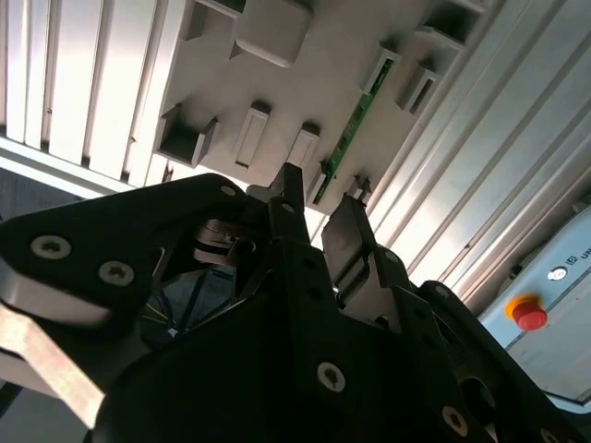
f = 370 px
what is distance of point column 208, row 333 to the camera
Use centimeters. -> 7.1 cm.
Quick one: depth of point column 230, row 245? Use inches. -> 4.4 in from the camera.
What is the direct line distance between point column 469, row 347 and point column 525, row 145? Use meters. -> Looks like 0.294 m.
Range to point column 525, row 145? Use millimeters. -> 329 mm, roughly.
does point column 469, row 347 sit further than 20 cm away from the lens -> No
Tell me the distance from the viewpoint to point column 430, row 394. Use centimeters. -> Roughly 7.1 cm.
